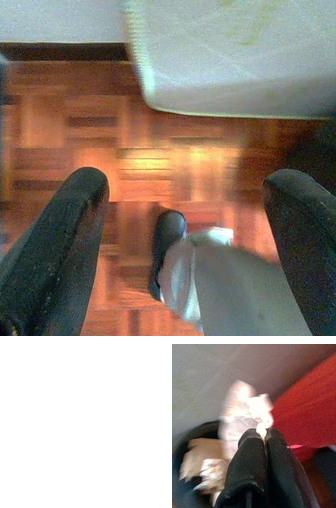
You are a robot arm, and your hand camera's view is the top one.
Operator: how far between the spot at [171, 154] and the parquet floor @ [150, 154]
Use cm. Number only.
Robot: 4.8
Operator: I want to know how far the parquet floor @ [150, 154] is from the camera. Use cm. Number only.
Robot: 65.7
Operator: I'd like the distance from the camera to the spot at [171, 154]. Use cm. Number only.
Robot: 65.9
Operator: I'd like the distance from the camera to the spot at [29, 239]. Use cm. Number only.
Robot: 6.3
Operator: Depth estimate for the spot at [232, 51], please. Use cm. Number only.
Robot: 34.1
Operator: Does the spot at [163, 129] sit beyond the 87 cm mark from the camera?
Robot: No.
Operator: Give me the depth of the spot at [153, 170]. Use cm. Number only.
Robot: 65.6
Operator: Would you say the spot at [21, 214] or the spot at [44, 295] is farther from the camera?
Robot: spot at [21, 214]
